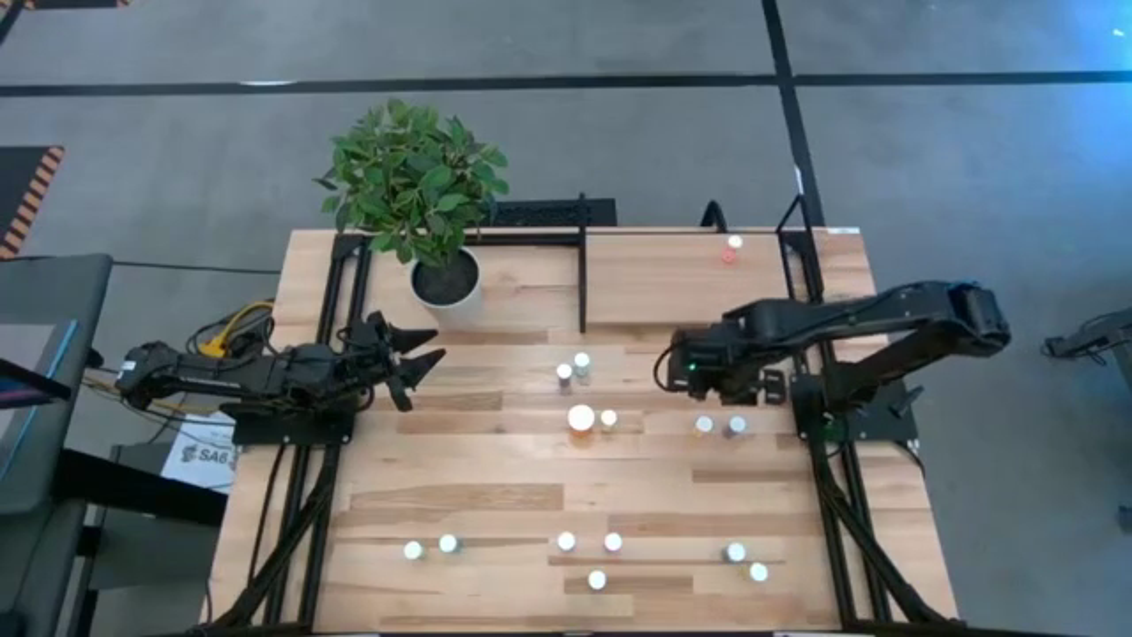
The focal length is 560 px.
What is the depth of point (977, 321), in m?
0.674
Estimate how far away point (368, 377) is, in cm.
86.7
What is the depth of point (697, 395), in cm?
87.7
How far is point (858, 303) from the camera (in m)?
0.684
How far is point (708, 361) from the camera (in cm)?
76.2
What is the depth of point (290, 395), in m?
0.819
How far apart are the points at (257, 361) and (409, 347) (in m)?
0.226
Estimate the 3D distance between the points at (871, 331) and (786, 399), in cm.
20.3
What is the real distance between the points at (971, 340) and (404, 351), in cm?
79.6
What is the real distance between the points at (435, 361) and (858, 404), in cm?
67.9
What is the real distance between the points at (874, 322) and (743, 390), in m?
0.229
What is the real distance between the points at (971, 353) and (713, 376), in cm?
32.2
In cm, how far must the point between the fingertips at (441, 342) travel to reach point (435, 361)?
3.6
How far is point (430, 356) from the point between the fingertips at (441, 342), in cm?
3.9
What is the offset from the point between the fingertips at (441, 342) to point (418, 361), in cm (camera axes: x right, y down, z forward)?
-2.6, 2.9, -4.2
